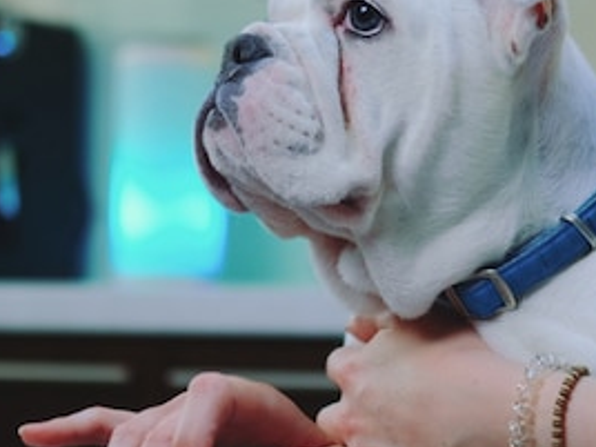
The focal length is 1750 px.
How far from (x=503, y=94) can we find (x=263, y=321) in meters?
1.33

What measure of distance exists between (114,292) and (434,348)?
144 centimetres

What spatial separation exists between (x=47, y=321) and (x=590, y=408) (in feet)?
5.35

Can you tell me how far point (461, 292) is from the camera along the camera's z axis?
40.7 inches

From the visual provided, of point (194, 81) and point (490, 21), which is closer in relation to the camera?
point (490, 21)

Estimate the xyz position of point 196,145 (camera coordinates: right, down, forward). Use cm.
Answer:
(-6, -5, 111)

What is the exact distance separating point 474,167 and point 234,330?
4.42 ft

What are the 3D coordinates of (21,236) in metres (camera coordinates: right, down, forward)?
(-0.48, 0.02, 3.01)

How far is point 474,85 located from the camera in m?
1.04

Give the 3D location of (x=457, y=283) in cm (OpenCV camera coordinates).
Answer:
(9, 4, 103)

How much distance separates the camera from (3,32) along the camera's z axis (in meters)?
2.97

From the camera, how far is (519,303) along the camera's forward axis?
39.8 inches

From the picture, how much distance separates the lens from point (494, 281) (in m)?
1.02

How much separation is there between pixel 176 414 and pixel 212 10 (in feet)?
6.85

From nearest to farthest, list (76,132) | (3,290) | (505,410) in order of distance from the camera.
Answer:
1. (505,410)
2. (3,290)
3. (76,132)

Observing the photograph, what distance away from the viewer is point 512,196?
3.38 feet

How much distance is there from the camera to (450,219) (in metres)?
1.04

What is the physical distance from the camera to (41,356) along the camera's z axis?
2.48 m

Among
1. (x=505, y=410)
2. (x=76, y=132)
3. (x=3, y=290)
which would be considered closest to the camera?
(x=505, y=410)

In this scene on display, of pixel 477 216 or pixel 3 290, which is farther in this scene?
pixel 3 290

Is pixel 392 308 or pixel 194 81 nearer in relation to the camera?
pixel 392 308

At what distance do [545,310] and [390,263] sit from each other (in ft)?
0.34

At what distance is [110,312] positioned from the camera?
2.42 m
